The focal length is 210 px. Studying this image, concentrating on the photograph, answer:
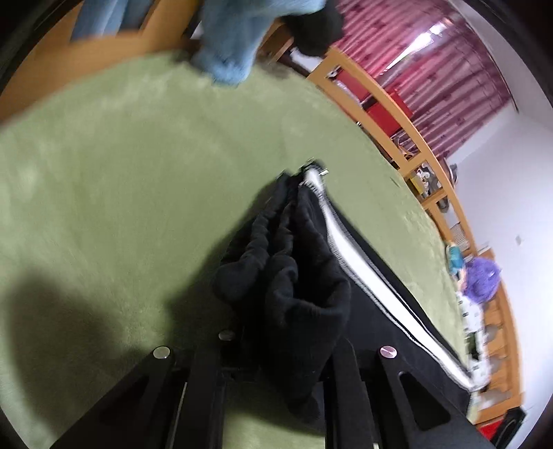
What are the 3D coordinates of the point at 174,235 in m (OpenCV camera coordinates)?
(-0.068, -0.003, 0.137)

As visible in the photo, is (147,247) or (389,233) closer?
(147,247)

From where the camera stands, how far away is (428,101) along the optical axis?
1.46 m

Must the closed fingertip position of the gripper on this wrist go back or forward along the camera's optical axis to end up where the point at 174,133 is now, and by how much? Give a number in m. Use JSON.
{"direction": "forward", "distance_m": 0.053}

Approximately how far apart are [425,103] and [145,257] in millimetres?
2669

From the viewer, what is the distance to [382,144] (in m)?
0.90

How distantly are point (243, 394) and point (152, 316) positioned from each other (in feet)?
0.24

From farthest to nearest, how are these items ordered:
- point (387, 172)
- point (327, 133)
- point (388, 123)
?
point (388, 123) > point (387, 172) > point (327, 133)

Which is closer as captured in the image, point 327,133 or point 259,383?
point 259,383

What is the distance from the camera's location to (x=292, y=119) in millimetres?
417

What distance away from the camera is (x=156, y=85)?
0.20 meters

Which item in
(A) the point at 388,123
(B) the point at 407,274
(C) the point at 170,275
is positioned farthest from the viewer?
(A) the point at 388,123

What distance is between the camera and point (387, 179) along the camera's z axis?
28.57 inches

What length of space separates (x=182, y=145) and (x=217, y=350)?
187mm

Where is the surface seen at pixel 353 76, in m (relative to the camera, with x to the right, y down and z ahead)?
(0.364, -0.742, 0.705)

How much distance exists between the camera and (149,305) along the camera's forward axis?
105 millimetres

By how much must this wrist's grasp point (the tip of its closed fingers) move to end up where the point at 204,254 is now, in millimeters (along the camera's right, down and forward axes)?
(-48, -24, 15)

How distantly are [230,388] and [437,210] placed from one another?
4.654 feet

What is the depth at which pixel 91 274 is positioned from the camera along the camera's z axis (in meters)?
0.09

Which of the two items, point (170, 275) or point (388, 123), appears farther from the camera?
point (388, 123)

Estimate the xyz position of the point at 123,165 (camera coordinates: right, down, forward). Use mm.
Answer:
(-118, -59, 132)

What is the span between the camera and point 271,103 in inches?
15.90

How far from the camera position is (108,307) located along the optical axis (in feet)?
0.29

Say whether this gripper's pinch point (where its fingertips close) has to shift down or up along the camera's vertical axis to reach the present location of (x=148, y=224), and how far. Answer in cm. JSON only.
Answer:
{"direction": "up", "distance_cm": 4.5}

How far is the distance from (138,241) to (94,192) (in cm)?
5.2

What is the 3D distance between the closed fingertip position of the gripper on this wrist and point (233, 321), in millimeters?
33

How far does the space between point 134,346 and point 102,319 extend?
0.92 inches
